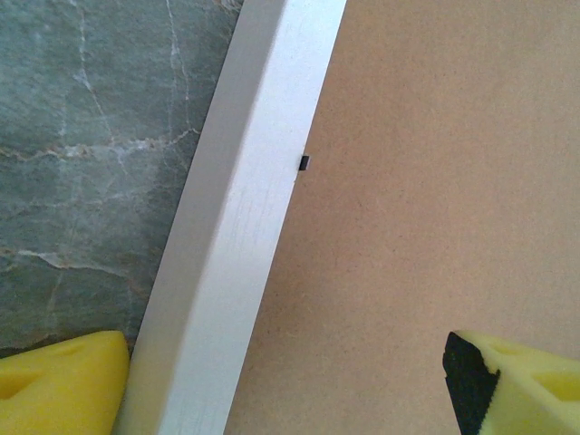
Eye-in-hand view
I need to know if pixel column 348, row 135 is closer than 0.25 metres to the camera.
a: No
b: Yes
b

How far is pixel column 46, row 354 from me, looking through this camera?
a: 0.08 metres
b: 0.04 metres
a

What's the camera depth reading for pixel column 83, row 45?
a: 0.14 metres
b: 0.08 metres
b

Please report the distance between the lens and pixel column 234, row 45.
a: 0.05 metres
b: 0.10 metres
b

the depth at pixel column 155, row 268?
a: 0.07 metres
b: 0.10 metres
b

